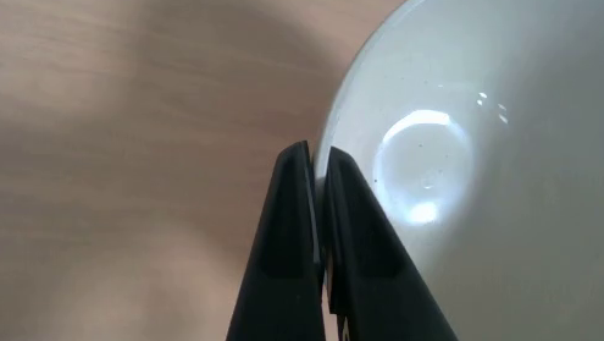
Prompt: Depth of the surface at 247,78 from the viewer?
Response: 21.6 centimetres or so.

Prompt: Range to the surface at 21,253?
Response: Looks like 13.7 centimetres.

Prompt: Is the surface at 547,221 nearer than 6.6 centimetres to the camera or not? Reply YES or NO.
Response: NO.

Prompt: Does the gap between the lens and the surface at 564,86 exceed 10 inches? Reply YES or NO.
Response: NO.

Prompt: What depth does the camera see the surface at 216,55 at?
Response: I'd say 21.3 centimetres.

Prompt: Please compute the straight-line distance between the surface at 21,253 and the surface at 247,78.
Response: That's roughly 13.3 centimetres.

